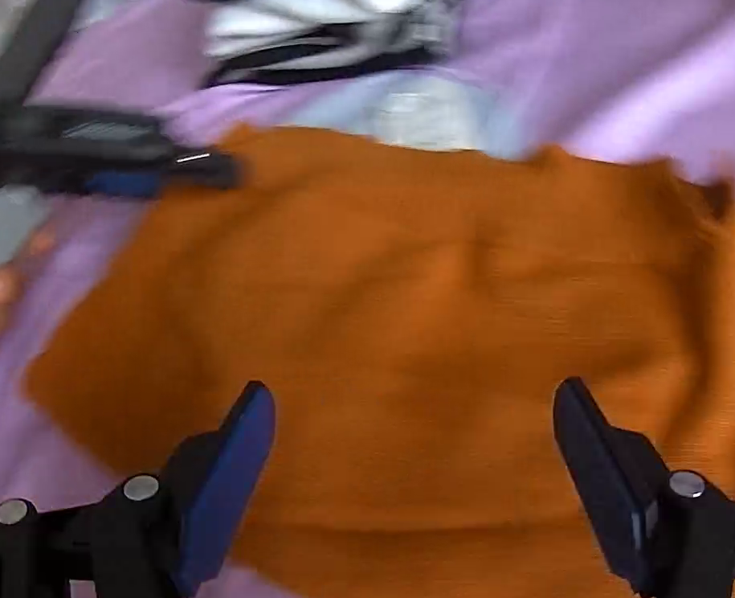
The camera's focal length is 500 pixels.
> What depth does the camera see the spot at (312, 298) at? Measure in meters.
0.189 m.
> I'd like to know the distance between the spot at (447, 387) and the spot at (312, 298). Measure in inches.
2.5 in.
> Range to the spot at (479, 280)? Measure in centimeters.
17.5 cm.
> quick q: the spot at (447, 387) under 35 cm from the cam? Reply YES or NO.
YES.
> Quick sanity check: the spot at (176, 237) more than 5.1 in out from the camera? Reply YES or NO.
YES.
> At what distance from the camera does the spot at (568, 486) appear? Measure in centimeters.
12.9 cm.
